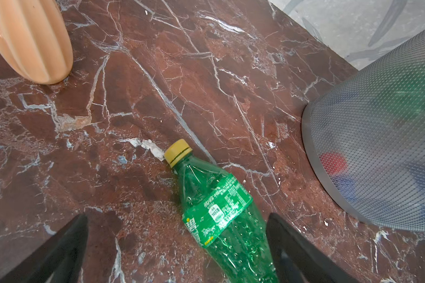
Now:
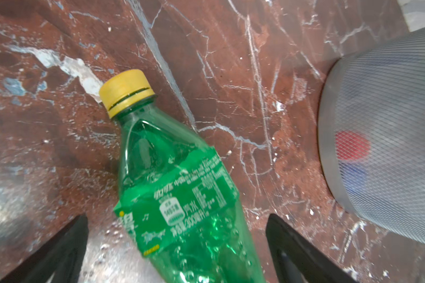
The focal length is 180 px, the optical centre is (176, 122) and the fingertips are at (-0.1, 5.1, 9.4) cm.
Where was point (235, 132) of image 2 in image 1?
[244, 167]
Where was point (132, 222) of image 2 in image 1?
[195, 223]
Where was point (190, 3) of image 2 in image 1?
[199, 97]
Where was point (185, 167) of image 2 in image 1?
[218, 186]
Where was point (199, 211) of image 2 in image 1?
[231, 210]
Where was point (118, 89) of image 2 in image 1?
[175, 150]
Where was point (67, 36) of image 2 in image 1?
[142, 129]
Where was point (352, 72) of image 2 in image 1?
[317, 110]
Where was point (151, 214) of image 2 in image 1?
[204, 216]
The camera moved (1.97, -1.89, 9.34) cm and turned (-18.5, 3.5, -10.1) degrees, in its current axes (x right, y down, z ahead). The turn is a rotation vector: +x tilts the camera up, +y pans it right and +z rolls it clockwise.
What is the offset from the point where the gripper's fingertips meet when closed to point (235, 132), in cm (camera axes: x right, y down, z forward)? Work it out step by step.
In image 1: (244, 167)
Lens distortion: small, but non-square pixels can throw off triangulation
Depth by eye ≈ 16.6 cm
Right of the camera = (x − centre x) × depth / focal length = (235 − 176) × 16.6 / 180 = 5.4 cm
Down from the camera = (y − centre y) × depth / focal length = (132 − 122) × 16.6 / 180 = 0.9 cm
From the fingertips = (right, down, depth) − fingertips = (5.4, 0.9, 16.6) − (-0.1, 5.1, 9.4) = (5.5, -4.2, 7.2) cm
Between the fingers? no
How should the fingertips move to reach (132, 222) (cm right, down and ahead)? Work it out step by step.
In image 1: (195, 223)
Lens distortion: small
Without the rotation = (195, 223) rotated by (18.5, -3.5, 10.1) degrees = (171, 157)
Shift in y = 157 − 222 = -65 px
Pixels from centre = 157 − 122 = 35 px
Depth = (focal length × move down − pixels from centre × move ahead) / shift = (180 × (-1.89) − 35 × 9.34) / (-65) = (-340.2 − 326.9) / (-65) = -667.1 / (-65) = 10.3 cm
Right of the camera ≈ -2.5 cm
Down from the camera ≈ 5.3 cm
From the fingertips = (right, down, depth) − fingertips = (-2.5, 5.3, 10.3) − (-0.1, 5.1, 9.4) = (-2.4, 0.2, 0.9) cm
Between the fingers? maybe
